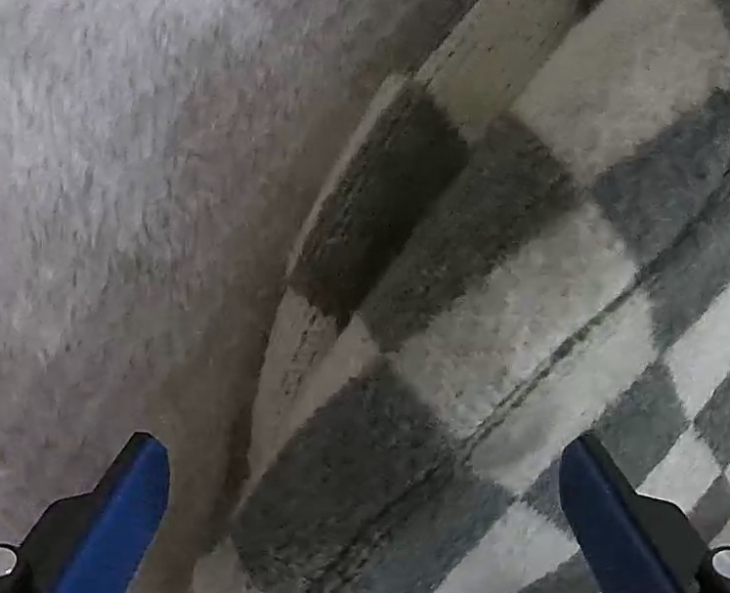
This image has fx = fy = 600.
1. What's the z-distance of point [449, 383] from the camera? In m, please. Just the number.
0.105
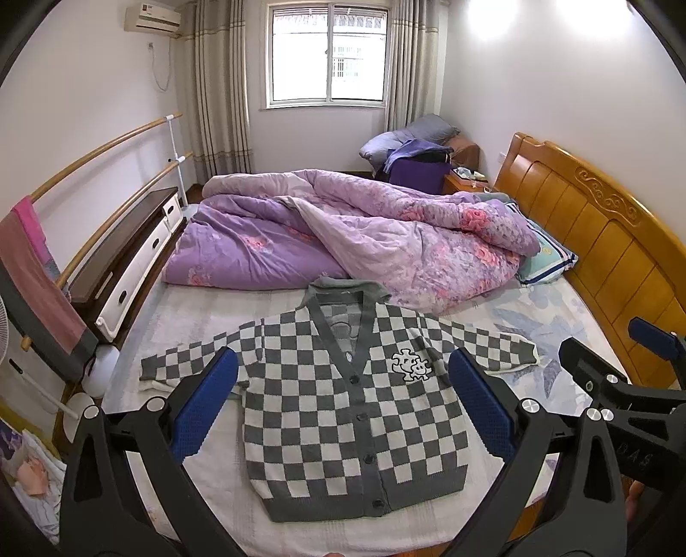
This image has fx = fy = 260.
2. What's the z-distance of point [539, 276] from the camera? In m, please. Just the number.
1.010
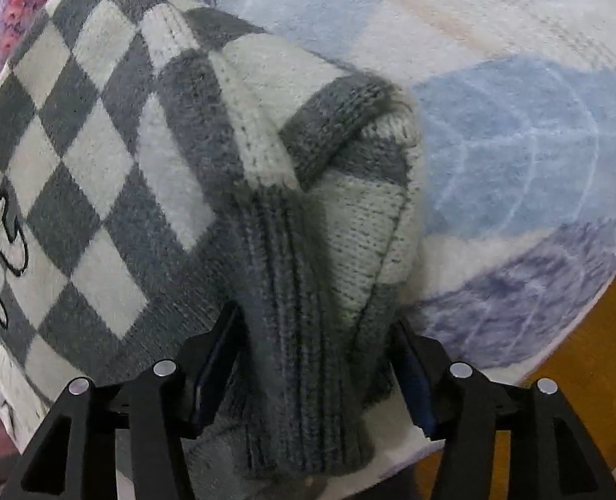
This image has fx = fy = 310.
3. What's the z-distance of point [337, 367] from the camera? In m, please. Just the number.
0.093
